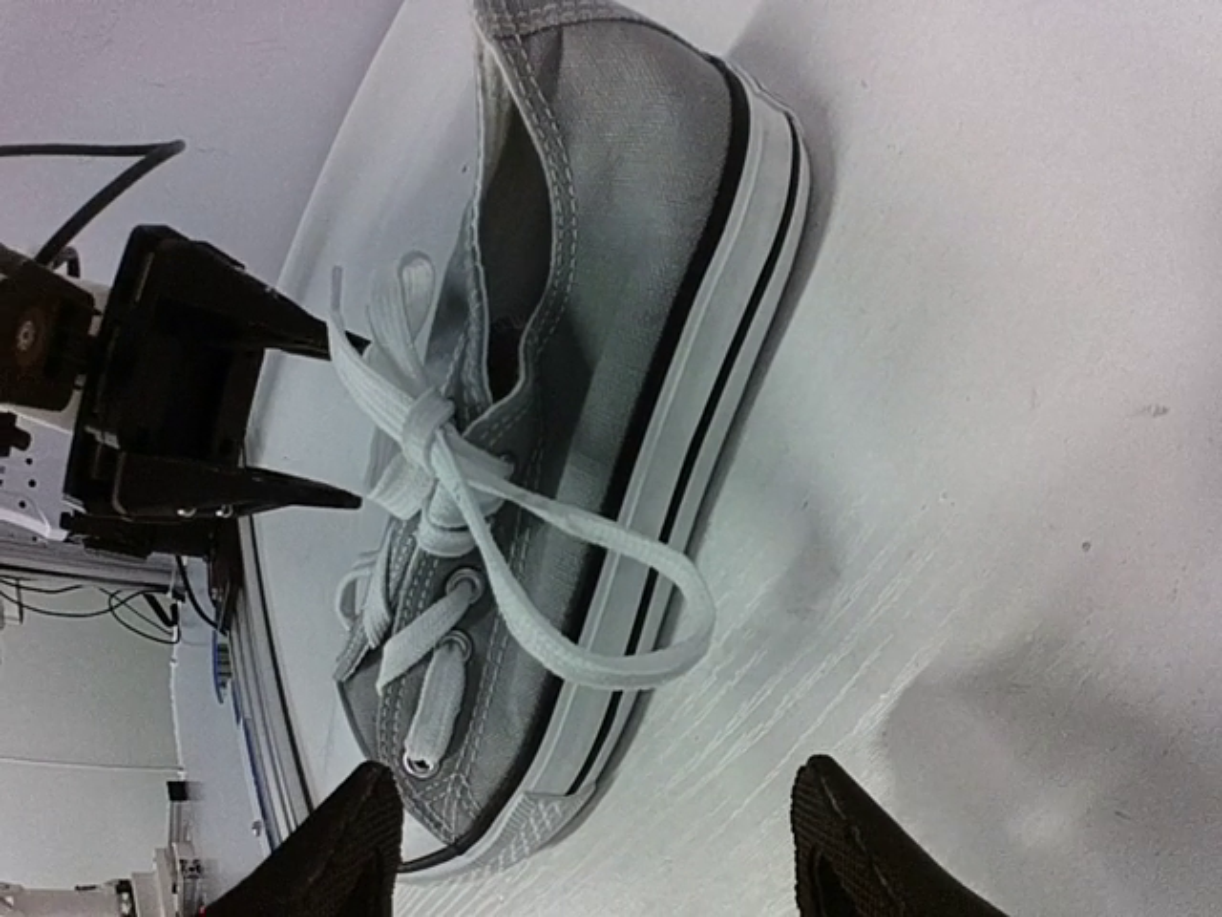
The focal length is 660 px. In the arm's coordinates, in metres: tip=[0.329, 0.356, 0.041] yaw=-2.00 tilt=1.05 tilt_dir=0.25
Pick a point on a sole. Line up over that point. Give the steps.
Sole: pixel (736, 300)
Going straight down, the gripper lands at: (769, 749)
Gap right in the image ≈ 0.012 m (as if seen from straight overhead; perspective puts the point's pixel left of the landing spot)
Gap up in the image ≈ 0.088 m
Image right, in the arm's axes = (cos(yaw), sin(yaw)) = (cos(-2.00), sin(-2.00)) = (-0.416, -0.909)
Image up, in the arm's axes = (-sin(yaw), cos(yaw)) = (0.909, -0.416)
Move = gap right × image right + gap up × image up = 0.012 × (-0.416, -0.909) + 0.088 × (0.909, -0.416) = (0.075, -0.048) m
Target = tip + move = (0.329, 0.356) + (0.075, -0.048) = (0.404, 0.308) m
Distance to move = √(0.075² + (-0.048)²) = 0.089 m
Lined up already (within 0.02 m)? 0.089 ≥ 0.02, so no
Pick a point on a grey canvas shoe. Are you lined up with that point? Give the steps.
Grey canvas shoe: pixel (554, 396)
Going straight down, the gripper lands at: (769, 749)
Gap right in the image ≈ -0.023 m
Gap up in the image ≈ 0.073 m
Image right, in the arm's axes = (cos(yaw), sin(yaw)) = (cos(-2.00), sin(-2.00)) = (-0.416, -0.909)
Image up, in the arm's axes = (-sin(yaw), cos(yaw)) = (0.909, -0.416)
Move = gap right × image right + gap up × image up = -0.023 × (-0.416, -0.909) + 0.073 × (0.909, -0.416) = (0.076, -0.009) m
Target = tip + move = (0.329, 0.356) + (0.076, -0.009) = (0.405, 0.347) m
Distance to move = √(0.076² + (-0.009)²) = 0.077 m
Lined up (within 0.02 m)? 0.077 ≥ 0.02, so no
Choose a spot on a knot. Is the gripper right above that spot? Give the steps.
Knot: pixel (430, 411)
Going straight down, the gripper lands at: (769, 749)
Gap right in the image ≈ -0.033 m
Gap up in the image ≈ 0.066 m
Image right, in the arm's axes = (cos(yaw), sin(yaw)) = (cos(-2.00), sin(-2.00)) = (-0.416, -0.909)
Image up, in the arm's axes = (-sin(yaw), cos(yaw)) = (0.909, -0.416)
Move = gap right × image right + gap up × image up = -0.033 × (-0.416, -0.909) + 0.066 × (0.909, -0.416) = (0.074, 0.003) m
Target = tip + move = (0.329, 0.356) + (0.074, 0.003) = (0.403, 0.359) m
Distance to move = √(0.074² + 0.003²) = 0.074 m
Lined up (within 0.02 m)? 0.074 ≥ 0.02, so no
